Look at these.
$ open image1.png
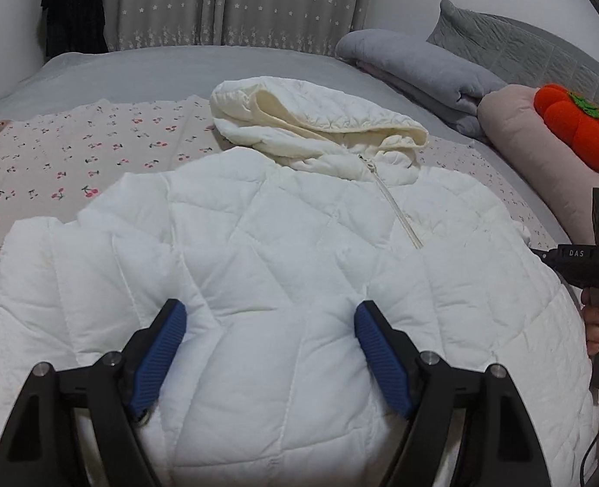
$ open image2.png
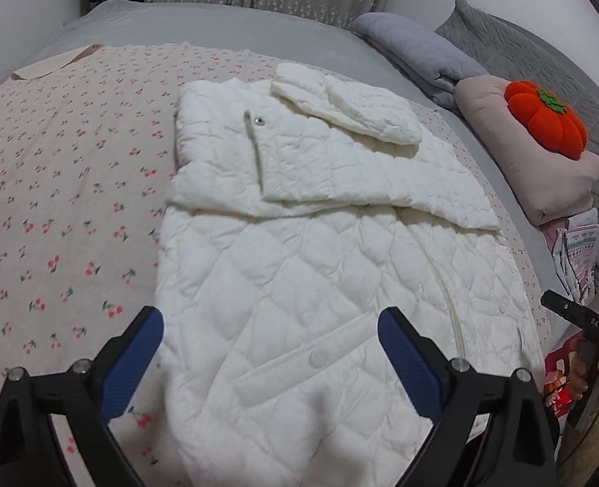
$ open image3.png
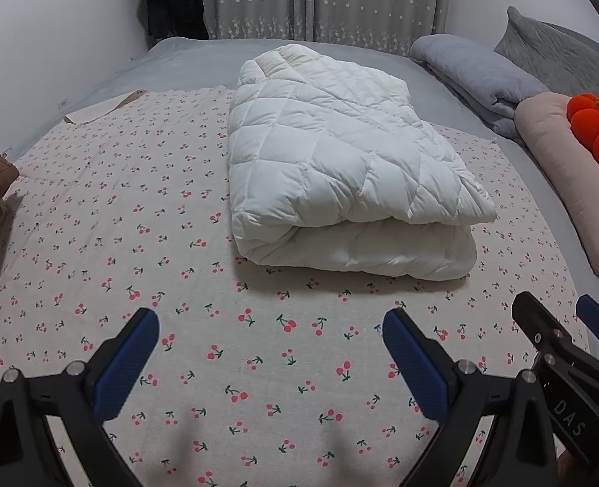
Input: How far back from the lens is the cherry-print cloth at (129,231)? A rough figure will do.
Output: 0.27 m
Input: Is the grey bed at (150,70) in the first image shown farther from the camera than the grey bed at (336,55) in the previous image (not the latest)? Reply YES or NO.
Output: NO
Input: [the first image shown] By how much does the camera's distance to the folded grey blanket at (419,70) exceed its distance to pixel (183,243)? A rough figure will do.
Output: 0.50 m
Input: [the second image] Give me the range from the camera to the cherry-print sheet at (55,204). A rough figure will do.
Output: 0.18 m
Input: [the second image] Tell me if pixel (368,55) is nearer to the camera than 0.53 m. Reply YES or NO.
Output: NO
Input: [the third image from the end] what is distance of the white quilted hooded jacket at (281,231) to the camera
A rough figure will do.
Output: 0.15 m
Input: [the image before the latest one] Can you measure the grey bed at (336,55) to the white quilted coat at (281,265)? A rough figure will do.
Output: 0.82 m
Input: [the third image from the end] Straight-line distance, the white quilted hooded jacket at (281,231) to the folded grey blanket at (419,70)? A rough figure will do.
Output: 0.81 m
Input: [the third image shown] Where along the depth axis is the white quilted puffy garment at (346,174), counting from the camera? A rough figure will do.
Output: 0.20 m
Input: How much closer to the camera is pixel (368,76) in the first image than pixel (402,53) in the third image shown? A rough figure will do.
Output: 0.94 m
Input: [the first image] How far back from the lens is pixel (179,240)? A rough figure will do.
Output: 0.13 m
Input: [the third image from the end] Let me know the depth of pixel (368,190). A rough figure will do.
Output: 0.20 m
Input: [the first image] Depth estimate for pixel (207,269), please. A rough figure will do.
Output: 0.12 m
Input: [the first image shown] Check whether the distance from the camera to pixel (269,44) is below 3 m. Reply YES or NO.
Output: YES
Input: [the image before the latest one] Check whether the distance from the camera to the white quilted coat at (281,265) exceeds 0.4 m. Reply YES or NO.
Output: NO
